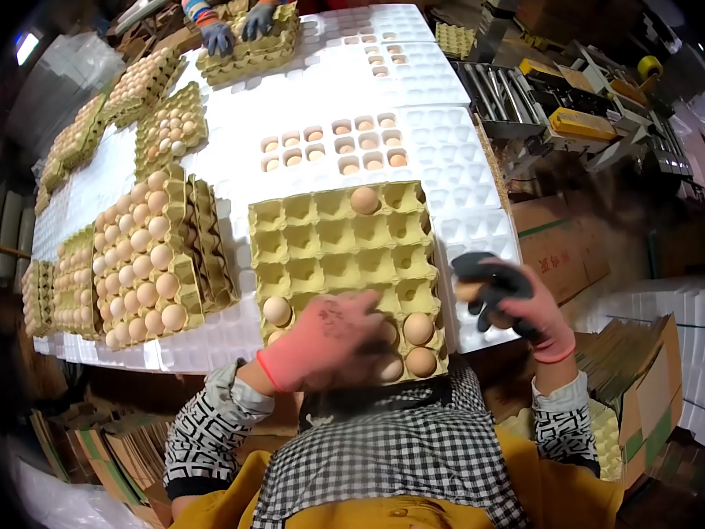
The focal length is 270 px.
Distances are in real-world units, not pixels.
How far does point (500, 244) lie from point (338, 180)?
15.66 inches

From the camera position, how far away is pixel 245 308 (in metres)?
0.567

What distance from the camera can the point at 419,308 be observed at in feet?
1.222

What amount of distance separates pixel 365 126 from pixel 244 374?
0.599 m

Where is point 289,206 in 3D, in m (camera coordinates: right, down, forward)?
(-0.097, -0.089, 0.403)

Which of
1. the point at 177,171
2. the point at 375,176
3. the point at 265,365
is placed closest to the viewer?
the point at 265,365

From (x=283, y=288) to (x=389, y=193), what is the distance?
215 mm

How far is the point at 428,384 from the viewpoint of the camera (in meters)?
0.398

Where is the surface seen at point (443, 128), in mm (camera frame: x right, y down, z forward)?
(222, -338, 582)

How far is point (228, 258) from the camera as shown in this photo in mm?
559

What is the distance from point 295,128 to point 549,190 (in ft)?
5.283

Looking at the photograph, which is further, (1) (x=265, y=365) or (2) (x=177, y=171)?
(2) (x=177, y=171)

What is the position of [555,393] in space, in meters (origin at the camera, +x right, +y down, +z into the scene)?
(0.262, 0.166, 0.246)

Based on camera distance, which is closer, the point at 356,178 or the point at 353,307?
the point at 353,307

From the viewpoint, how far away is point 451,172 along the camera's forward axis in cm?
56.0

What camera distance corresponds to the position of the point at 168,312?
33.9cm

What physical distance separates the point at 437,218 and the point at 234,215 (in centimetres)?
45.6

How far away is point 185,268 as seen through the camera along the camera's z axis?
1.168 feet

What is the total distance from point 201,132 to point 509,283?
30.63 inches

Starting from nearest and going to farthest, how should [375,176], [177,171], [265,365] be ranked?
1. [265,365]
2. [177,171]
3. [375,176]

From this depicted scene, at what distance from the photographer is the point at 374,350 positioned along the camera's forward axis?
12.49 inches

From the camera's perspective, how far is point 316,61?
2.067 feet
